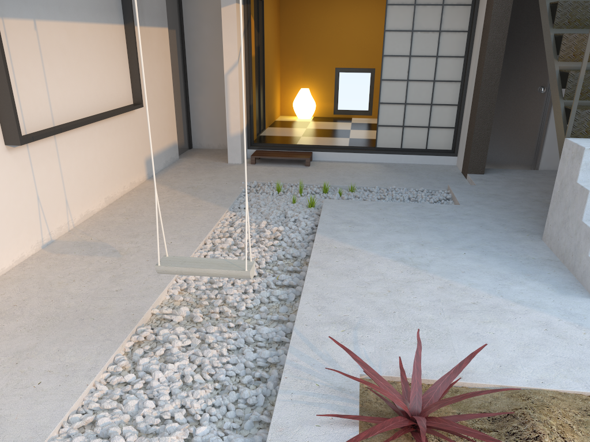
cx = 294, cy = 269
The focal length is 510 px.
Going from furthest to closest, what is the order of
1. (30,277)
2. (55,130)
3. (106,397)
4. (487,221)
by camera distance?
(487,221), (55,130), (30,277), (106,397)

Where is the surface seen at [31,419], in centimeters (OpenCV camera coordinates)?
(-104, 59, 201)

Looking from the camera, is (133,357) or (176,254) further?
(176,254)

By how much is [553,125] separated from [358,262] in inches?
140

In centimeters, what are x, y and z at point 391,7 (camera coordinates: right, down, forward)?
(107, -289, 561)

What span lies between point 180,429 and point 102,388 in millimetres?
468

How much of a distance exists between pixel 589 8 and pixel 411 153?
2579 millimetres

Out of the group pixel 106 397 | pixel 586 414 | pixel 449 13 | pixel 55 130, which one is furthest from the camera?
pixel 449 13

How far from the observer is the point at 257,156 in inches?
236

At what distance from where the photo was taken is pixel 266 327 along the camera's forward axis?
2667 millimetres

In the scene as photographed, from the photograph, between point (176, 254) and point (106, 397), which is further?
point (176, 254)

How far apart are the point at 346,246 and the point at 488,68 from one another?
2.84 metres

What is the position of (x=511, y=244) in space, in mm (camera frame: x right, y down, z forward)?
(1542, -176, 3615)

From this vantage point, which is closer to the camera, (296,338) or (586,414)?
(586,414)

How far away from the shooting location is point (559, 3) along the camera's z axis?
373 cm

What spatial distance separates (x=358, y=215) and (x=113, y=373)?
2444 millimetres

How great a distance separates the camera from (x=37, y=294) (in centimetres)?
297

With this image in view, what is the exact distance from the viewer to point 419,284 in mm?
3014

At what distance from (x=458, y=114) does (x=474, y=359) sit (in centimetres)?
441

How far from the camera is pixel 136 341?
2.60m

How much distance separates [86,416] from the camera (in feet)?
6.76

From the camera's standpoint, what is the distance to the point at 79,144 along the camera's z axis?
13.2 feet

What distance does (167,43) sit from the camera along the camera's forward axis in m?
5.69
